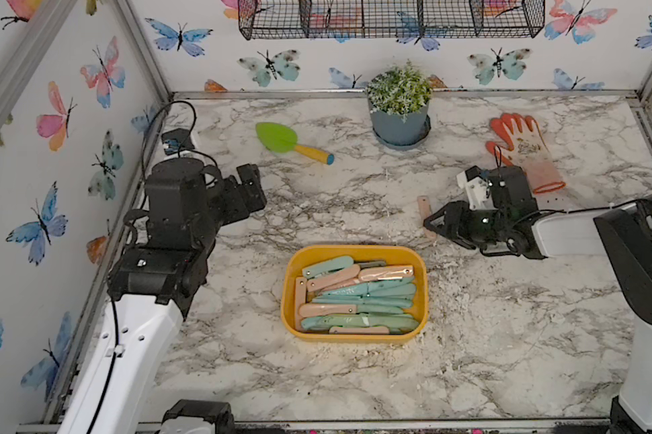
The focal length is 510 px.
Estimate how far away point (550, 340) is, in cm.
86.5
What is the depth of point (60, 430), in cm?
42.1
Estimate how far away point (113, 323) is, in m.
0.474
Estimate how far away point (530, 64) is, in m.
1.222
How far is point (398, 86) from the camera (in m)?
1.011
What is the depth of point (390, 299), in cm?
89.5
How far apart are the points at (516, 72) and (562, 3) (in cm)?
20.3
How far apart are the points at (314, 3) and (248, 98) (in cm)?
33.7
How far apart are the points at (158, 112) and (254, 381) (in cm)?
72.2
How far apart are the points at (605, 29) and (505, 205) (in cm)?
55.4
